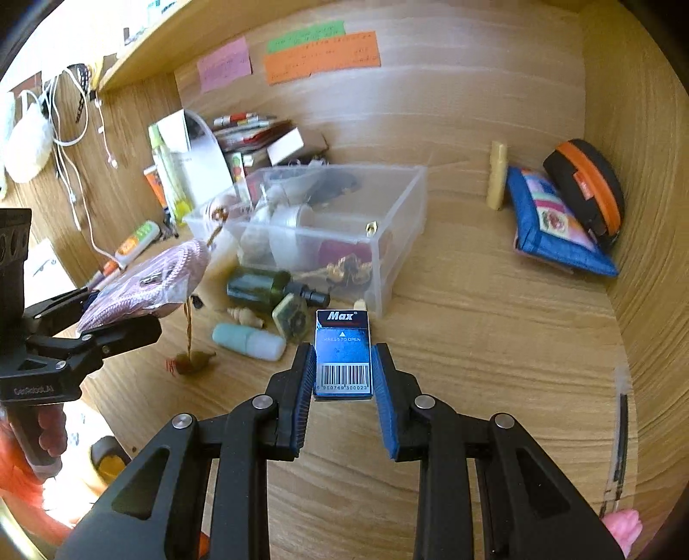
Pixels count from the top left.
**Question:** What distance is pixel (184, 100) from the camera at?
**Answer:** 0.430 m

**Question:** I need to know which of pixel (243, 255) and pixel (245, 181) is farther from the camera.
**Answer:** pixel (245, 181)

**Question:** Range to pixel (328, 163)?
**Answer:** 0.414 m

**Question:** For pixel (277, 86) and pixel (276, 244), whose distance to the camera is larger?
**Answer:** pixel (277, 86)

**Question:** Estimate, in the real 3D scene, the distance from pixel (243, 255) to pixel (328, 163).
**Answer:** 0.237 m

